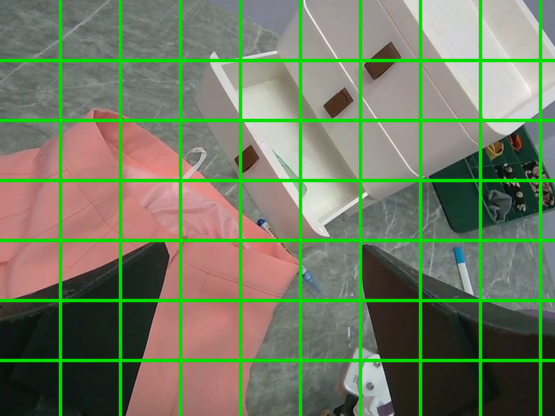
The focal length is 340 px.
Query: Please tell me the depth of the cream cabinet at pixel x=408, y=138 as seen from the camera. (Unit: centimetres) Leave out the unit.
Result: 38.9
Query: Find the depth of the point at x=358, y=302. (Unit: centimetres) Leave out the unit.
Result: 49.2
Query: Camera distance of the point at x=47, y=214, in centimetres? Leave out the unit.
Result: 30.0
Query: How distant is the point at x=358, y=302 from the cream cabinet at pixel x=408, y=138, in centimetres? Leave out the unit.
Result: 24.1
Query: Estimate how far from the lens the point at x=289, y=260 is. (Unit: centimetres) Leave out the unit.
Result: 41.1
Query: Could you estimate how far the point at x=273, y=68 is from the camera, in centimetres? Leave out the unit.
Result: 51.3
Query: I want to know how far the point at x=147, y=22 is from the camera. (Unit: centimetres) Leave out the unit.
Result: 48.6
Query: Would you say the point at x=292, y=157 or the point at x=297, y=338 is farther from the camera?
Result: point at x=292, y=157
